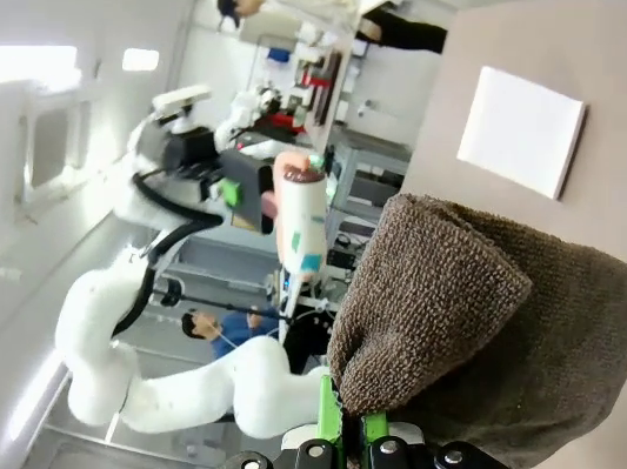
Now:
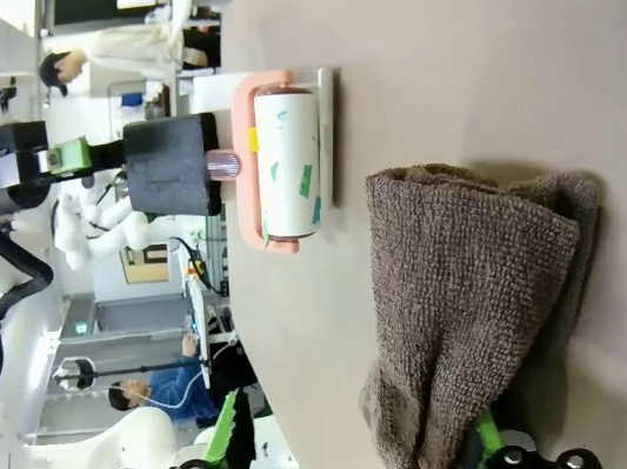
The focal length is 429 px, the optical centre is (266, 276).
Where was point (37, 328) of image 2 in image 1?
[124, 239]
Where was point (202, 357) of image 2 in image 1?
[286, 314]
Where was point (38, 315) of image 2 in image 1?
[129, 227]
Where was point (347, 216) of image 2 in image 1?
[570, 214]
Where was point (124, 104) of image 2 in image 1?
[270, 56]
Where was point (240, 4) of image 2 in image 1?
[484, 16]
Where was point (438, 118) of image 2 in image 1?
out of view
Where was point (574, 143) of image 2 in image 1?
out of view
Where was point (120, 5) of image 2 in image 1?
out of view
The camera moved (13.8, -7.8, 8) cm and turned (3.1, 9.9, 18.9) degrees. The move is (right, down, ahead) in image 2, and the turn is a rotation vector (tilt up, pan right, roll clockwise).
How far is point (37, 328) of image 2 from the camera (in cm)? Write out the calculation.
Match in image 1: (124, 239)
Lens distortion: too large to triangulate
Depth ~ 427.9 cm
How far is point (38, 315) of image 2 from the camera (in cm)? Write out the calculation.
Match in image 1: (129, 227)
Lens distortion: too large to triangulate
Depth ~ 437.2 cm
